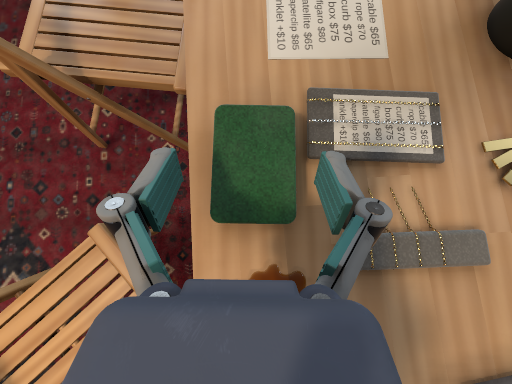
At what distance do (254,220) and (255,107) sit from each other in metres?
0.089

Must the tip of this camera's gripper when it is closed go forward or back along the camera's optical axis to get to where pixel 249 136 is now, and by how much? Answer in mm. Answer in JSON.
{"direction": "forward", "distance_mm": 36}

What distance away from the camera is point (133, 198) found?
9.7 centimetres

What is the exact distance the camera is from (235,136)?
0.171 meters

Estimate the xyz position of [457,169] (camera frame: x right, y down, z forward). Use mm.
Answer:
(186, -21, 203)

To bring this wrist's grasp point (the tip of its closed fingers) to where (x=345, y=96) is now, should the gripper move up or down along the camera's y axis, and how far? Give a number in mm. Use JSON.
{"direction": "up", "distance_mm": 76}

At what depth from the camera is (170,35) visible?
54.6 cm

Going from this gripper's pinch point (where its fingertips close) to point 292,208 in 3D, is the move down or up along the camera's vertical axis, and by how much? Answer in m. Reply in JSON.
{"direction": "down", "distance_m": 0.026}

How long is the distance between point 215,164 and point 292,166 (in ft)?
0.194

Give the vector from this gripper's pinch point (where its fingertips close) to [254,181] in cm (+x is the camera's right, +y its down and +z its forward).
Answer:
(0.3, 0.6, 3.1)

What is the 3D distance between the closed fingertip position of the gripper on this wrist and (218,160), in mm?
42

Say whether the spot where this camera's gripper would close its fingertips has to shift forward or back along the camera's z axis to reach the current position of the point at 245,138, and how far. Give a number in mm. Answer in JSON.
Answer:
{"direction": "forward", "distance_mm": 36}

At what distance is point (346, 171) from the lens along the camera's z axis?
116mm

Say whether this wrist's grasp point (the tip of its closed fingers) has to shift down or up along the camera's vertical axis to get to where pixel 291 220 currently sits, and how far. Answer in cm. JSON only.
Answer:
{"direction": "down", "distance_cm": 3.5}

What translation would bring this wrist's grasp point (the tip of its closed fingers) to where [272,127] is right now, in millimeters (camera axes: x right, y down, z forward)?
(17, -37, 37)

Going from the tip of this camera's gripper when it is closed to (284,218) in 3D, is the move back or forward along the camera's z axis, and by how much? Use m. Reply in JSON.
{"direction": "forward", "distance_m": 0.027}

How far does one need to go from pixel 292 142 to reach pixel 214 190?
71 millimetres

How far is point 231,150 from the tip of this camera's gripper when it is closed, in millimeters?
41

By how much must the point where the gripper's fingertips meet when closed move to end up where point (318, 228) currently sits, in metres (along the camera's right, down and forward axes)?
(0.060, 0.046, 0.058)

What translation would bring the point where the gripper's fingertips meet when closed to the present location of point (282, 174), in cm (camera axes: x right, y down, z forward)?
(2.5, 0.0, 3.2)
